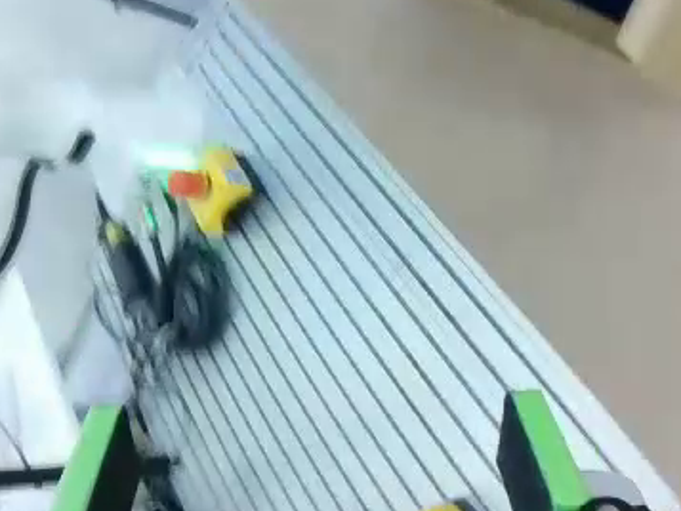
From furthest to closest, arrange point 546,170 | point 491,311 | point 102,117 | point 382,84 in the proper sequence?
point 102,117 → point 491,311 → point 382,84 → point 546,170

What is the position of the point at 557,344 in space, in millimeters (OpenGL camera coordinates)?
(133, -55, -408)

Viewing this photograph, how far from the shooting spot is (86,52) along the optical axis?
1.085 m

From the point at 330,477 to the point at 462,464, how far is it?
0.170 m

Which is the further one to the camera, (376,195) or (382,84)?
(376,195)

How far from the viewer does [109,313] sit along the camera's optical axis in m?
1.009

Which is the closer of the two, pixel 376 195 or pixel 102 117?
pixel 376 195

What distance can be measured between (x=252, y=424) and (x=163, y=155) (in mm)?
351

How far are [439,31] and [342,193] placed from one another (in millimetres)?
271

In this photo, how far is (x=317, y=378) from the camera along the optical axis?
739mm

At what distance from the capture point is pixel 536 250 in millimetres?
423

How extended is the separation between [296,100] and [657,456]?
56.8 centimetres

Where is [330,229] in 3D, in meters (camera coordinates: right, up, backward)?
(-0.010, 0.027, -0.736)

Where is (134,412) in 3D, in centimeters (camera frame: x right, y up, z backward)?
(-30.8, -24.0, -99.3)

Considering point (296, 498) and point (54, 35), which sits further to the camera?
point (54, 35)

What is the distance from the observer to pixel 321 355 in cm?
73.5

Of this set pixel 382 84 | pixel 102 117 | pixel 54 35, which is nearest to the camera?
pixel 382 84

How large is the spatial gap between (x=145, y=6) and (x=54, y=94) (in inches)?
17.56

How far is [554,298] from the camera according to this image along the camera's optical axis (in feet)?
1.353

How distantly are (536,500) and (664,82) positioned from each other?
0.958 ft

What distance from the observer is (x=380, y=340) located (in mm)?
683

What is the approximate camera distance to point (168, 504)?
0.921 meters

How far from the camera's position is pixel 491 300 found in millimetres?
603
